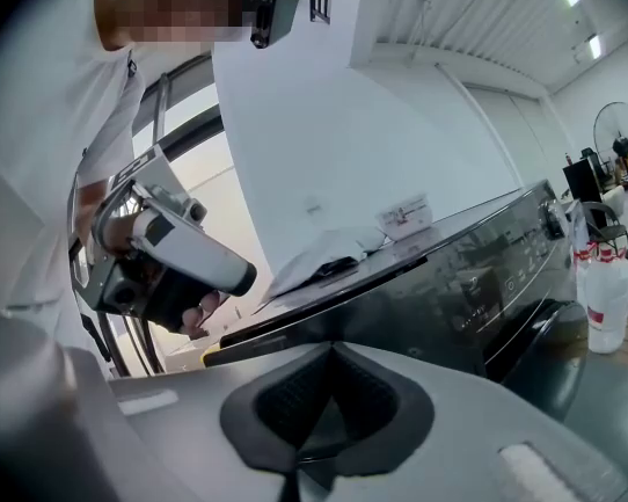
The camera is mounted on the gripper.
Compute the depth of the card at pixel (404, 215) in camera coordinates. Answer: I'd estimate 16.2 inches.
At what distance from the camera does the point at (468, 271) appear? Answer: The depth is 4.1 inches.
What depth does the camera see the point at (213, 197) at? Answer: Around 56.8 inches.
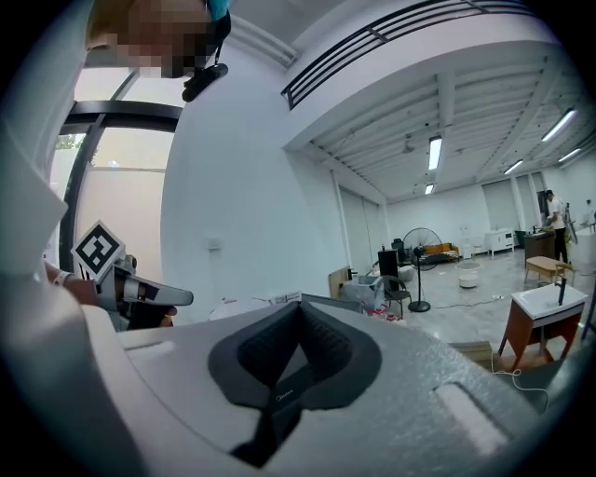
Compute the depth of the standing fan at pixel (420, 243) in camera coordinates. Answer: I'd estimate 82.9 inches.
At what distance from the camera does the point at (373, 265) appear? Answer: The depth is 141.4 inches.
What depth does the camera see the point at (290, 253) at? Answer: Around 56.6 inches.
